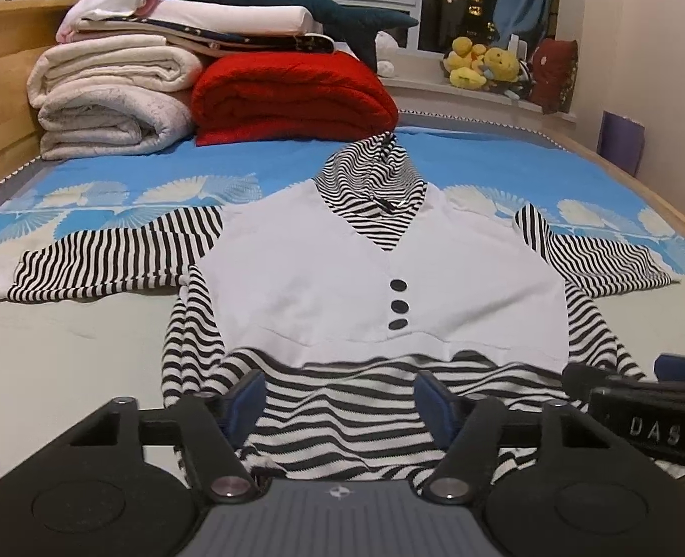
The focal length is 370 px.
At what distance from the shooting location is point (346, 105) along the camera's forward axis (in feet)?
2.974

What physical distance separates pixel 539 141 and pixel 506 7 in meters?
1.029

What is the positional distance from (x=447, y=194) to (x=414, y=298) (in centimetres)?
37.2

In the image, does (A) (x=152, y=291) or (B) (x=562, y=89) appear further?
(B) (x=562, y=89)

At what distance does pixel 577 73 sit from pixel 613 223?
1.055 metres

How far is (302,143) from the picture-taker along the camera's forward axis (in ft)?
3.069

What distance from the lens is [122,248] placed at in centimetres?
46.9

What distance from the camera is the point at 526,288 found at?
1.461ft

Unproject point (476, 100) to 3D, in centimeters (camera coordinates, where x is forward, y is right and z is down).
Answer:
(134.1, 55.5, -74.7)

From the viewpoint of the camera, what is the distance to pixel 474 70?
1.353m

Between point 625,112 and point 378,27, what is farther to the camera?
point 625,112

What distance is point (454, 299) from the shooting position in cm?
42.7

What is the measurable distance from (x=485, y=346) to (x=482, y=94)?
4.441 ft

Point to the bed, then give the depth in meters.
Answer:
(78, 354), 0.320 meters

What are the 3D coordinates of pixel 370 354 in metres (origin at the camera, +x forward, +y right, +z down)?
(0.351, 0.027, 0.073)

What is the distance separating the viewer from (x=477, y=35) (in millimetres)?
1770

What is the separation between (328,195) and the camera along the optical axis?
66.5 centimetres

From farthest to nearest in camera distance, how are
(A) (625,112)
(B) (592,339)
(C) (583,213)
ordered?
(A) (625,112) → (C) (583,213) → (B) (592,339)
